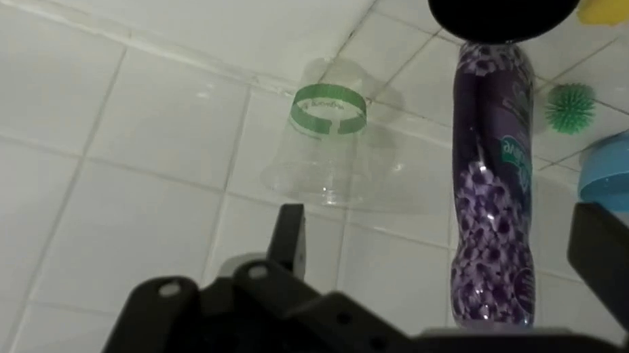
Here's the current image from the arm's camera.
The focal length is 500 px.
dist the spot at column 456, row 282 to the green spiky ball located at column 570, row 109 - 7.4 inches.
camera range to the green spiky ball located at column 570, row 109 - 15.2 inches.
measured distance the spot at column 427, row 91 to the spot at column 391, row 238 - 5.5 inches.
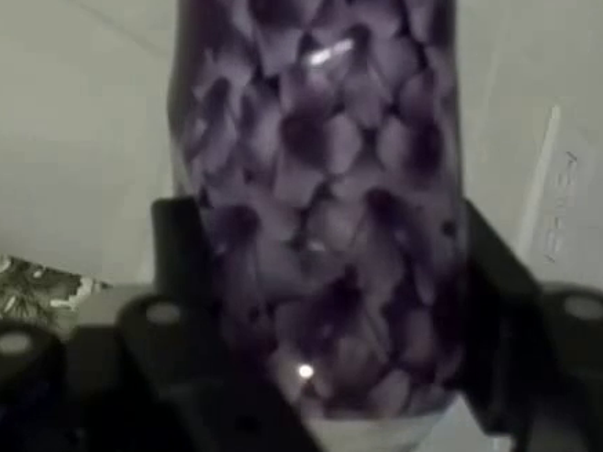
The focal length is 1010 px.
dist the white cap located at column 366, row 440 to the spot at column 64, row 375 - 1.9 inches.
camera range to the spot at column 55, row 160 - 13.7 inches.
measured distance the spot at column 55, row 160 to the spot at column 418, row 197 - 8.9 inches.
